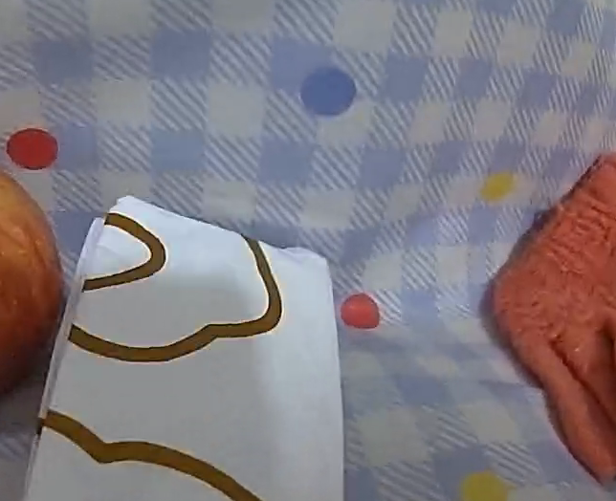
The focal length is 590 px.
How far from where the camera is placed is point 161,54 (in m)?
0.14

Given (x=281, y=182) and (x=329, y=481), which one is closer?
(x=329, y=481)

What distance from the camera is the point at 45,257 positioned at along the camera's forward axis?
5.42 inches

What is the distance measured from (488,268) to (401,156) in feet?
0.24

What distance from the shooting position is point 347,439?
5.46 inches

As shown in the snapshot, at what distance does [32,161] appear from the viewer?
0.515 ft

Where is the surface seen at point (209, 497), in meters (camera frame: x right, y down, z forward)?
(-0.019, 0.050, 0.110)

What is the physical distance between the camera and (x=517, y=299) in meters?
0.21

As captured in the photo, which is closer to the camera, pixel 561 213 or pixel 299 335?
pixel 299 335

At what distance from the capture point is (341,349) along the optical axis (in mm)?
180

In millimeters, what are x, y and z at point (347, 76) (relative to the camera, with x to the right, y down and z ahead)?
(12, -48, 159)

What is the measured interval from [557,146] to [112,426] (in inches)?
7.39

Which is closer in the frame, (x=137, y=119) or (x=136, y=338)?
(x=136, y=338)

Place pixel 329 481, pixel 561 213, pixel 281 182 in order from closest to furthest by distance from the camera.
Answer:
pixel 329 481
pixel 281 182
pixel 561 213

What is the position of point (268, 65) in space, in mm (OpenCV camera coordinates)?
(-8, -49, 152)

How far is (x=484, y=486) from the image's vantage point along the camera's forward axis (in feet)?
0.43

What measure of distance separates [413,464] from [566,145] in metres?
0.15

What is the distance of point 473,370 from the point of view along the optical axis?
0.600 ft

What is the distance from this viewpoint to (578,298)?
0.20 metres

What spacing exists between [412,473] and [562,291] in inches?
4.30

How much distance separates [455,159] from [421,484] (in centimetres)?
11.0

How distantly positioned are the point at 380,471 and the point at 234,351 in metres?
0.05

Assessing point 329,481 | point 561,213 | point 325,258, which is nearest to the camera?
point 329,481
